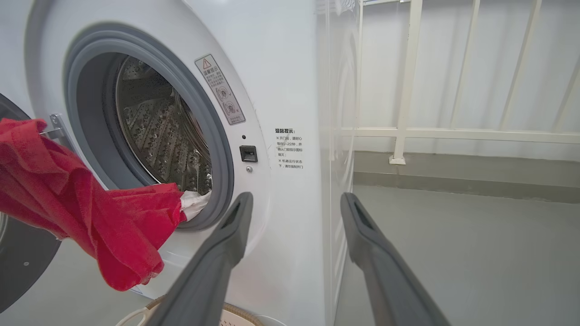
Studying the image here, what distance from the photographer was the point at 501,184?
33.47 inches

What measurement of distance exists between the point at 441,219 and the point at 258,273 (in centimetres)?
73.9

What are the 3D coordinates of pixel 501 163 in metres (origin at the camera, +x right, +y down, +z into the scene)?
(0.980, 0.007, 0.967)

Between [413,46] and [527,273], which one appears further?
[413,46]

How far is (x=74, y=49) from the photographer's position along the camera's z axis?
30.6 centimetres

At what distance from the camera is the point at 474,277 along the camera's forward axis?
0.561m

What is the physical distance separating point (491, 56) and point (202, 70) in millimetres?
1153

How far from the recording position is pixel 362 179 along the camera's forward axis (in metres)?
1.036

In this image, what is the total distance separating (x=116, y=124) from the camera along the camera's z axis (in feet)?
1.451

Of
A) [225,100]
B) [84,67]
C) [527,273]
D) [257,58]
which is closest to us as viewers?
[257,58]

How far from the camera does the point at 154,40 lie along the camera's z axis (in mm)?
259

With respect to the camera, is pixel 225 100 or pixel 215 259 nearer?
pixel 215 259

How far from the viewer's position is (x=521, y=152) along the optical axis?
97.5cm

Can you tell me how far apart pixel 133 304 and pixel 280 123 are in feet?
2.334

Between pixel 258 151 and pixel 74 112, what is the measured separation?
34.6 cm

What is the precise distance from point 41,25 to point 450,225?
1112 mm

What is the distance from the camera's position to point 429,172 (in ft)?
3.173

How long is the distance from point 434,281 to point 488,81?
0.863 meters

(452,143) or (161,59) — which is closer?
(161,59)

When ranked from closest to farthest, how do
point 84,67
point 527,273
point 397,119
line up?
point 84,67 < point 527,273 < point 397,119

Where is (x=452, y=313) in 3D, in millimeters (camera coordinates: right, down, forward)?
(380, 347, 484)

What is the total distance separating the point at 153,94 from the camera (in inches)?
22.14

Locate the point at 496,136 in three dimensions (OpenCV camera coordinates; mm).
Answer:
(867, -107, 877)
